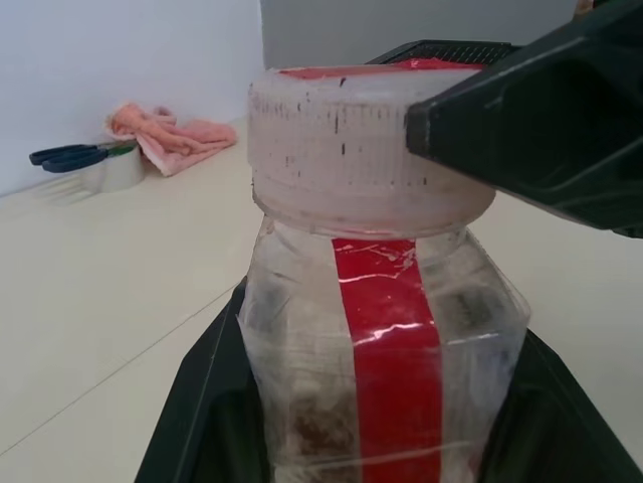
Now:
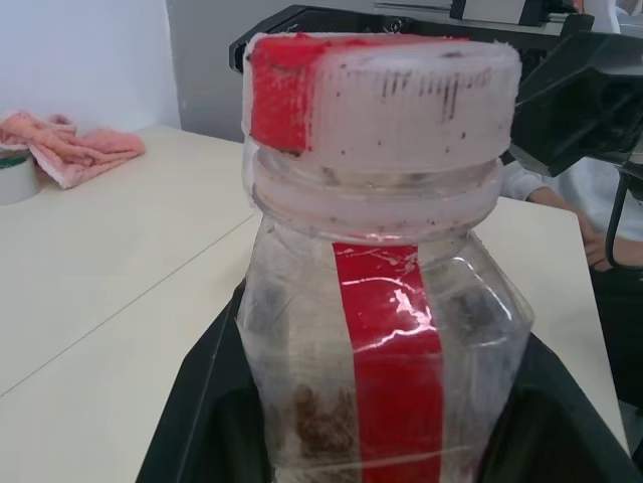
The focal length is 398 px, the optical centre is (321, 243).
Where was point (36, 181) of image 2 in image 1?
[141, 169]
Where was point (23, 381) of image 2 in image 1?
[135, 361]
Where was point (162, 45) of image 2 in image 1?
[254, 37]
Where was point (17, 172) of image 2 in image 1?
[125, 160]
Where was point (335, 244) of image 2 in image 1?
moved
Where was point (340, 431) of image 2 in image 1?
moved
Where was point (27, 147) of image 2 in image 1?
[135, 137]
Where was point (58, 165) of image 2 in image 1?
[161, 154]
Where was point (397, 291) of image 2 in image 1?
moved
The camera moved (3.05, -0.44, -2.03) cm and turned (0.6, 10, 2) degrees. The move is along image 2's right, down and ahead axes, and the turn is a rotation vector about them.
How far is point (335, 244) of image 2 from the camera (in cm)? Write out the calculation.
Match in image 1: it moved, so can't triangulate
Depth ≈ 6.1 cm
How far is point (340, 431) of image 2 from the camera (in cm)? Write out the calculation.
Match in image 1: it moved, so can't triangulate
Depth ≈ 5.9 cm
